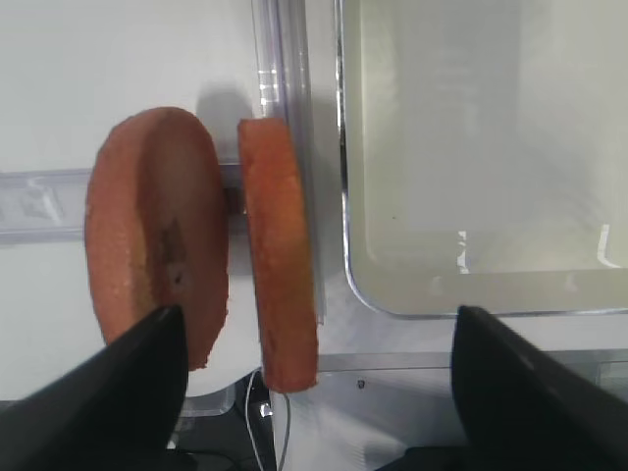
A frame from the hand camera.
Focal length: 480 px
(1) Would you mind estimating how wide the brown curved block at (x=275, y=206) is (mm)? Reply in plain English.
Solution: It measures about 16 mm.
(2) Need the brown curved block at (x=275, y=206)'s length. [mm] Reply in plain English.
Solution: Roughly 85 mm at its longest.
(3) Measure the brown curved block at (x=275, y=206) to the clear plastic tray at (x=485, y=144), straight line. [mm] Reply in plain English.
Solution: ~121 mm
